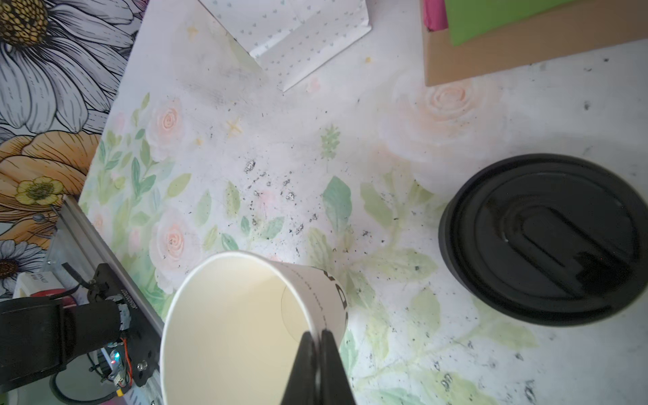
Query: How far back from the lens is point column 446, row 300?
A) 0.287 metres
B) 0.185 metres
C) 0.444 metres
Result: B
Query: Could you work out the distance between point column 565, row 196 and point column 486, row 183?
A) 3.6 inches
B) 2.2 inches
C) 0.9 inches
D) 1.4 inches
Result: D
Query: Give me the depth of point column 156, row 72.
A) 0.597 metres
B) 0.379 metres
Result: B
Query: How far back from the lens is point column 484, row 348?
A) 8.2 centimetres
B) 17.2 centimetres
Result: B
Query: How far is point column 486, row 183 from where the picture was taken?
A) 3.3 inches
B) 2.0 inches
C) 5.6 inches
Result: C
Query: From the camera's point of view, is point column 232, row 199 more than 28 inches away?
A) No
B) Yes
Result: A
